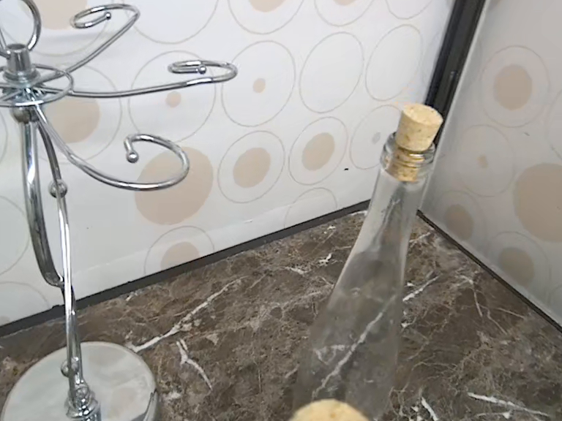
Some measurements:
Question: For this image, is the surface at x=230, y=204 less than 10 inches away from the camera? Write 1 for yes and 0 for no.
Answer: 0

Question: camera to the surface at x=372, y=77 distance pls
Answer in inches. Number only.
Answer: 27.5

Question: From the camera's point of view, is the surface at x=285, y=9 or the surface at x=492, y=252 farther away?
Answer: surface at x=492, y=252

